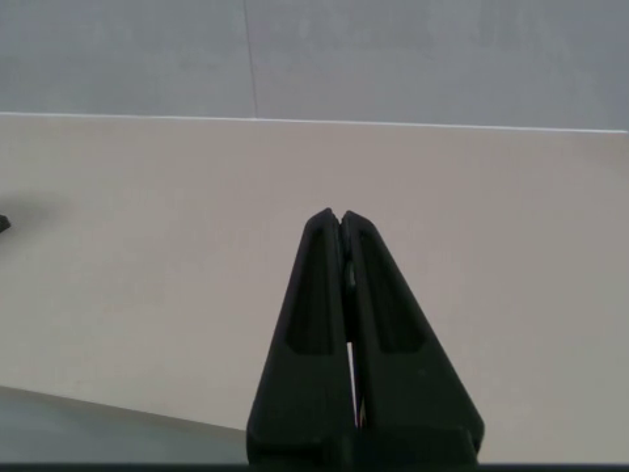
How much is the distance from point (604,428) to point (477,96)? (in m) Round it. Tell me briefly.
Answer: From point (604,428) to point (477,96) it is 0.57 m.
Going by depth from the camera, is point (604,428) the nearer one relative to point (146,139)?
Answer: yep
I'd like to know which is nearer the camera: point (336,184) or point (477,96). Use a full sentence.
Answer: Of point (477,96) and point (336,184), the one nearer the lens is point (336,184).
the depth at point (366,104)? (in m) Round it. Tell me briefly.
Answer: The picture puts point (366,104) at a depth of 0.77 m.
